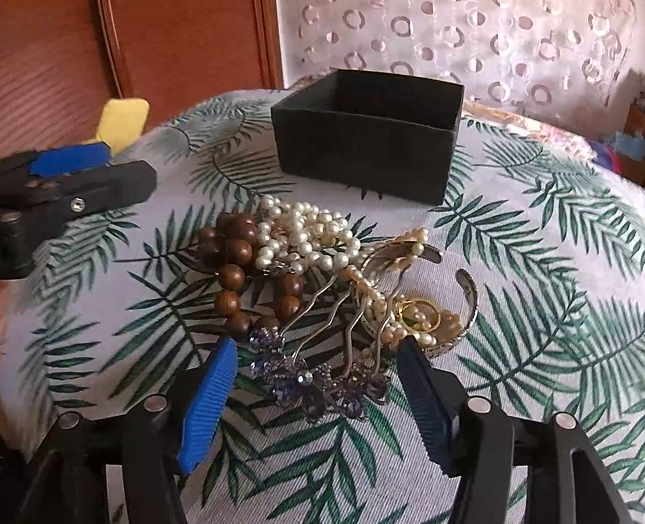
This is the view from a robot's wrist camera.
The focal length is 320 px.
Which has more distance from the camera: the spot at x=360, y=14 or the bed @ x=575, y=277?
The more distant is the spot at x=360, y=14.
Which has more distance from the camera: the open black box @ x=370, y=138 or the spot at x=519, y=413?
The more distant is the open black box @ x=370, y=138.
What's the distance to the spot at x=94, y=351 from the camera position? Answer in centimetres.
It's about 14cm away.
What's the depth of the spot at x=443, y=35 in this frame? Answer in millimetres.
1473mm, roughly.
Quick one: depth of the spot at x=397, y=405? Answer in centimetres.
The camera is 12cm from the spot at x=397, y=405.
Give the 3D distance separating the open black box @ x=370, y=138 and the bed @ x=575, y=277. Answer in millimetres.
Roughly 163mm in a straight line.
